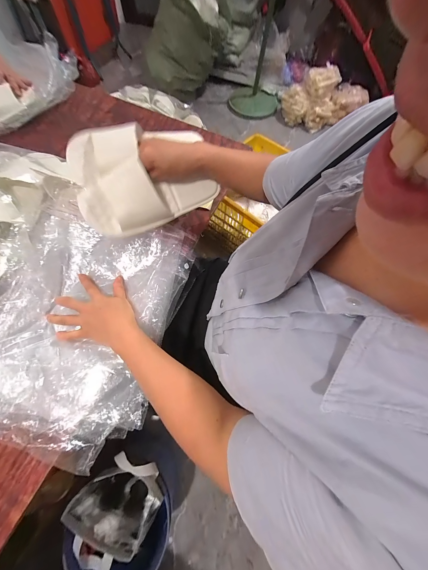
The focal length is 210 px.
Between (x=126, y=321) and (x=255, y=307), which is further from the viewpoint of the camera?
(x=126, y=321)

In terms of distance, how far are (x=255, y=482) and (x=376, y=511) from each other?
0.366ft

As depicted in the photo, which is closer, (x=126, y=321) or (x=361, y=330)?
(x=361, y=330)

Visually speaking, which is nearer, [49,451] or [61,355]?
[49,451]

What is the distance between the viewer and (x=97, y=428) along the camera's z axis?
0.325 metres

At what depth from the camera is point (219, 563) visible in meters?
0.765

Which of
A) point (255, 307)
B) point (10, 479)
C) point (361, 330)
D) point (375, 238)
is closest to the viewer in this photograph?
point (375, 238)

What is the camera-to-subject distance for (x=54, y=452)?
315mm

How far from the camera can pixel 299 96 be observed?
162.2cm

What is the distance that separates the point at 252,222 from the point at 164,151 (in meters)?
0.595

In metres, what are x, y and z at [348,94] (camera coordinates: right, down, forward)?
(1.083, -1.548, 1.656)

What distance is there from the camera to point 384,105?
0.199 meters

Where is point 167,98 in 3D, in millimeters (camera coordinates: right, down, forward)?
(-221, -881, 929)

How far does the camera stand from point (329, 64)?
155.4 cm

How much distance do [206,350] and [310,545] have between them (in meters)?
0.268

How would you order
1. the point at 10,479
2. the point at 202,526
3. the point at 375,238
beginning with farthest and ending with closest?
the point at 202,526
the point at 10,479
the point at 375,238

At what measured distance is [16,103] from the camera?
0.599 m

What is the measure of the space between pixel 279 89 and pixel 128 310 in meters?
2.507

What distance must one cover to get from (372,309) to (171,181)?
37.8 centimetres

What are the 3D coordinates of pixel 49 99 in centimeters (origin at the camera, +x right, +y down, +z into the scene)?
(-50.1, -56.6, 58.5)

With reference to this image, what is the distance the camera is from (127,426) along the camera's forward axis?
1.093 feet

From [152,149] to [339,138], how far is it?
0.918ft

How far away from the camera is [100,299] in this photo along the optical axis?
1.223 feet
